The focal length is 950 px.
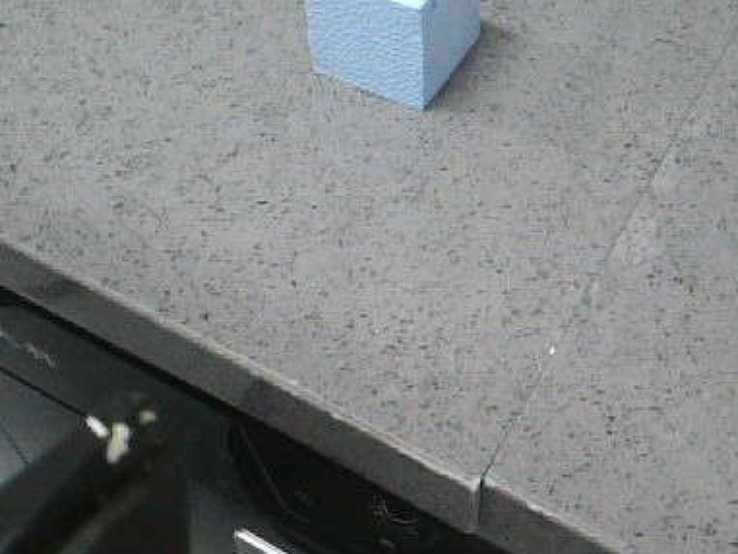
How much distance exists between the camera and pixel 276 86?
448mm

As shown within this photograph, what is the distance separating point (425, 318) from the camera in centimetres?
36.6

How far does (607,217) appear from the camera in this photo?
39.2cm

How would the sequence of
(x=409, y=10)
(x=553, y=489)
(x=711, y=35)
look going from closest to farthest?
(x=553, y=489) → (x=409, y=10) → (x=711, y=35)

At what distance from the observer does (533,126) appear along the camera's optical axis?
1.397 feet

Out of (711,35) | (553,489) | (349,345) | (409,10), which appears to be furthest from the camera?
(711,35)

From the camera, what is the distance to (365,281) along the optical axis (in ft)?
1.241

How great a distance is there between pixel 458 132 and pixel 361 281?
0.305ft

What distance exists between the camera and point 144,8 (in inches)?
19.18

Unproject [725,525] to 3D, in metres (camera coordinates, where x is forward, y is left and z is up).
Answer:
(0.313, -0.116, -0.081)

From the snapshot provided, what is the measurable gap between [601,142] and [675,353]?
4.37 inches

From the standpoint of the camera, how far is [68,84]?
45.4cm

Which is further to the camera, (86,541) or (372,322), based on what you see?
(372,322)

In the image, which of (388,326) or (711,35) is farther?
(711,35)

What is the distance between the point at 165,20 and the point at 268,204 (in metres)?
0.138

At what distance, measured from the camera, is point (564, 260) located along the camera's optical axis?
1.248 feet

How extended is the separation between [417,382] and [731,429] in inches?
4.40

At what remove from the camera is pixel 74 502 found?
0.306 ft

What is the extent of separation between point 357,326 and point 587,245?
0.329ft

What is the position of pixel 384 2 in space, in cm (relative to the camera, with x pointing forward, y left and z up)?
(39.3, -0.6, 11.5)

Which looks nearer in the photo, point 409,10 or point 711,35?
point 409,10

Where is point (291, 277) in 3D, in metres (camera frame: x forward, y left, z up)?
(0.381, 0.030, 0.000)

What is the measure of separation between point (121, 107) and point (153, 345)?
0.121 metres
